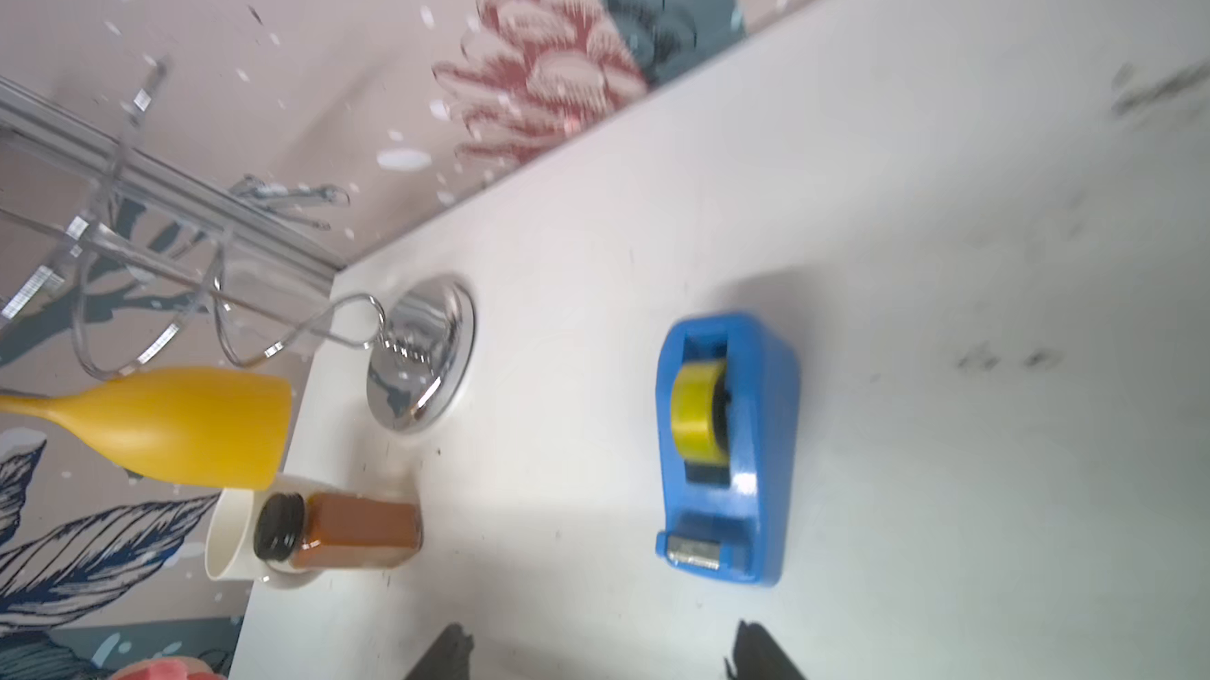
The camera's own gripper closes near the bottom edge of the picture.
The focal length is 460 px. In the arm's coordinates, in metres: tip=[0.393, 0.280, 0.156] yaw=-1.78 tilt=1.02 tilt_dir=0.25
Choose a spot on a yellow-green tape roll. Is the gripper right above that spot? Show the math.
Yellow-green tape roll: at (700, 382)
Going straight down, the gripper lands at: (801, 621)
Error right in the picture ~ -0.013 m
Error up in the picture ~ 0.091 m
Picture right, in the arm's axes = (cos(yaw), sin(yaw)) = (cos(-1.78), sin(-1.78)) = (-0.208, -0.978)
Picture up, in the arm's axes = (-sin(yaw), cos(yaw)) = (0.978, -0.208)
Move = error right * picture right + error up * picture up = -0.013 * (-0.208, -0.978) + 0.091 * (0.978, -0.208) = (0.092, -0.006) m
Goal = tip + move = (0.393, 0.280) + (0.092, -0.006) = (0.485, 0.274) m
Length of the move = sqrt(0.092**2 + (-0.006)**2) = 0.092 m
Lined up (within 0.02 m)? 0.092 >= 0.02, so no
